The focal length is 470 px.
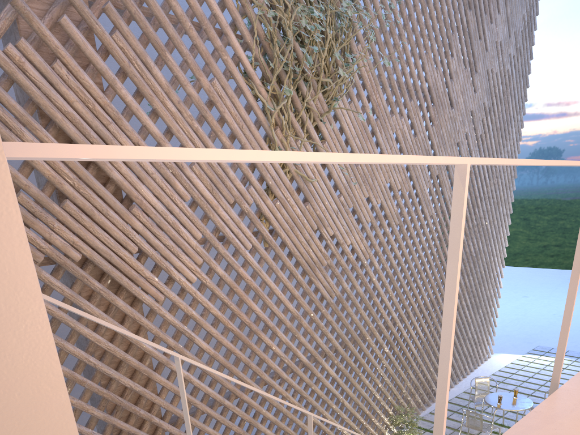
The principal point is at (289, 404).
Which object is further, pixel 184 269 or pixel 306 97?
pixel 306 97

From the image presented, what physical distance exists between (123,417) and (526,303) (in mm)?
7877

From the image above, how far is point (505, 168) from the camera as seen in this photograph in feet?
14.8

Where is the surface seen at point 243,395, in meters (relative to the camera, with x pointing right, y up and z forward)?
(-0.23, 0.05, 2.35)

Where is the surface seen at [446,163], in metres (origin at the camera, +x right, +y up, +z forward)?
(0.19, 0.30, 0.57)

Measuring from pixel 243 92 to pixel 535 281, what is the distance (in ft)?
31.3

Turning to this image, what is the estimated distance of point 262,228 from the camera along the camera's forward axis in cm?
219

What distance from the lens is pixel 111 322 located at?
5.61ft

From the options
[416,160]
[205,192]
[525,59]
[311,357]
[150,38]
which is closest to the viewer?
[416,160]

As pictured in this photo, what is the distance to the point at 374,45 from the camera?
2.53m

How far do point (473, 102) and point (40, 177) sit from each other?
3.47 m

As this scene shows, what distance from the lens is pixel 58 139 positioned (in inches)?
59.9

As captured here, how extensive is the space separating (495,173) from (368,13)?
2570 millimetres

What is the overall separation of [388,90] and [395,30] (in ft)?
0.96

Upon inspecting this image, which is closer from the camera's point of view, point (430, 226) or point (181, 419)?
point (181, 419)

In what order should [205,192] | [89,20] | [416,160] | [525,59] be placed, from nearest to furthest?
[416,160], [89,20], [205,192], [525,59]

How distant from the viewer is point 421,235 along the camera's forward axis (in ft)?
11.4

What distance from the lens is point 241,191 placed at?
2051mm

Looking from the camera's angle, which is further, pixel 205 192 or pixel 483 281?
pixel 483 281

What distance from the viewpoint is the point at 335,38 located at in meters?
2.35

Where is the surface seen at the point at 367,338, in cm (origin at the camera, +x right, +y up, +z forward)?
(53, 45, 319)

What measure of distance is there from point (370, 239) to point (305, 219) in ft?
2.28

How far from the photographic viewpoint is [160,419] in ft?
6.52
